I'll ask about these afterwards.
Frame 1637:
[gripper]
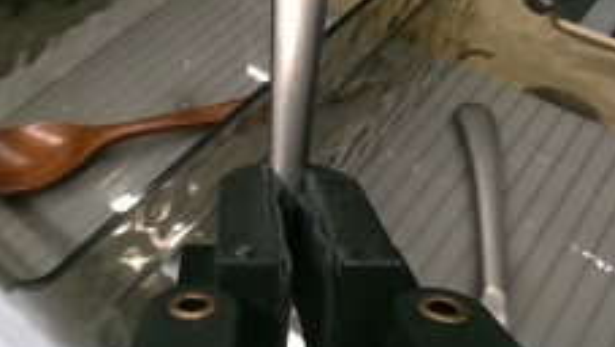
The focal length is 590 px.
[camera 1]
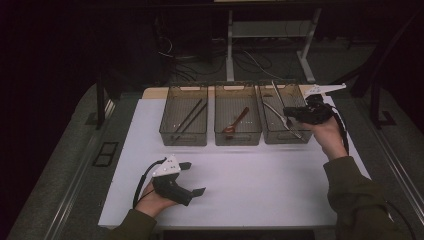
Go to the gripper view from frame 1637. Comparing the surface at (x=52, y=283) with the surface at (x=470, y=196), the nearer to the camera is the surface at (x=52, y=283).
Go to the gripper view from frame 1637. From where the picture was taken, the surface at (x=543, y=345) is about 9 inches away.
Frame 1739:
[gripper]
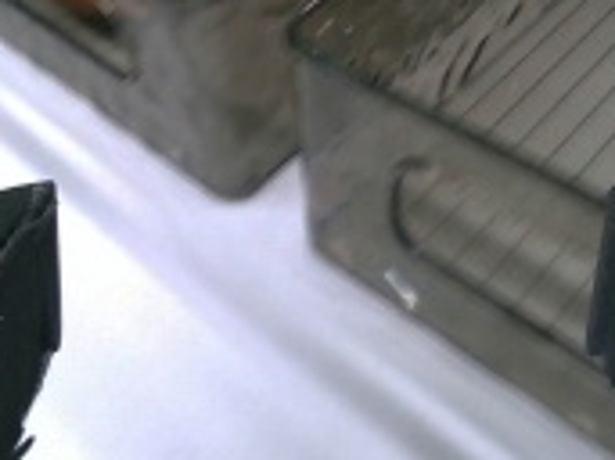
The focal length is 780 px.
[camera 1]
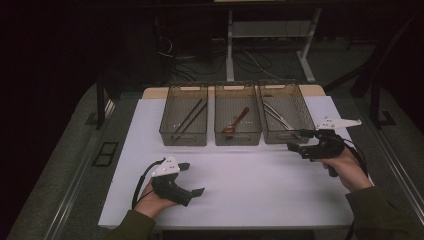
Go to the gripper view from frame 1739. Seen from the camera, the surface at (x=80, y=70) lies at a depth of 10 inches.
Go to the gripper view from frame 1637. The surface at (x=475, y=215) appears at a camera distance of 11 inches.
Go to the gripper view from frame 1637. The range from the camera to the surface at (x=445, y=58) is 13 inches.
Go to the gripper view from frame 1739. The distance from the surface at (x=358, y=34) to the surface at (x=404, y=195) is 2 inches.
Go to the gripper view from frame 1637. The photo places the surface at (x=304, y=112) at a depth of 4 inches.
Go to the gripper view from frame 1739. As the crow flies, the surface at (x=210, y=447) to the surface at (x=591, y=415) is 3 inches.
